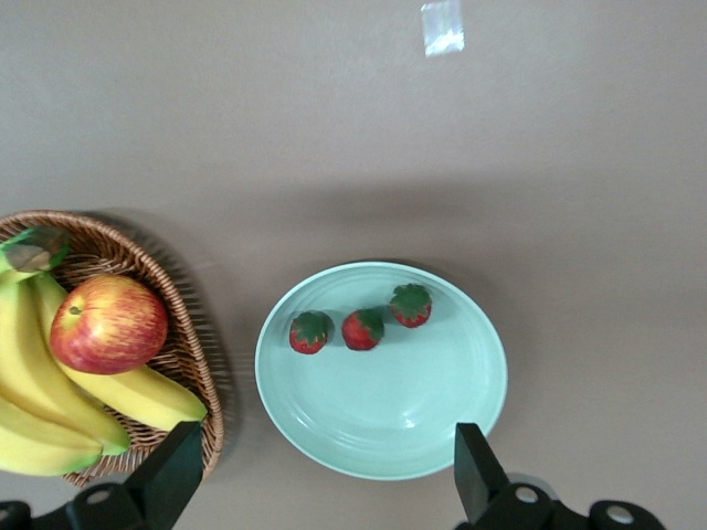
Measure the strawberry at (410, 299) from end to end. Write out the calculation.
Actual size ≈ 3.2 cm
Endpoints: (410, 284), (410, 327)
Size in pixels = 327 - 284 = 43 px
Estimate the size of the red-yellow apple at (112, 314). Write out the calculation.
Actual size ≈ 7.2 cm
Endpoints: (100, 373), (120, 275)
Size in pixels = sqrt((120 - 100)^2 + (373 - 275)^2) = 100 px
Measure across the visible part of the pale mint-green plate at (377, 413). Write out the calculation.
Actual size ≈ 19.6 cm
Endpoints: (256, 371), (506, 371)
Size in pixels = 506 - 256 = 250 px
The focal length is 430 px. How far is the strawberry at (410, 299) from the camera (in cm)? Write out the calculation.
Depth = focal length * actual size / size in pixels = 430 * 3.2 / 43 = 32.0 cm
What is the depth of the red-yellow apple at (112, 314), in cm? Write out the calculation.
Depth = focal length * actual size / size in pixels = 430 * 7.2 / 100 = 31.0 cm
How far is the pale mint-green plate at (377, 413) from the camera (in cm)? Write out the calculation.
Depth = focal length * actual size / size in pixels = 430 * 19.6 / 250 = 33.7 cm
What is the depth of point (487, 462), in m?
0.121
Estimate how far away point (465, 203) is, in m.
0.311
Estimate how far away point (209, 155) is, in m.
0.322
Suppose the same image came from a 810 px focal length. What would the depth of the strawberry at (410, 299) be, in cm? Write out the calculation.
Depth = focal length * actual size / size in pixels = 810 * 3.2 / 43 = 60.3 cm
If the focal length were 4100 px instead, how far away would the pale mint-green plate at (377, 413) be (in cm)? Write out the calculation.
Depth = focal length * actual size / size in pixels = 4100 * 19.6 / 250 = 321.4 cm
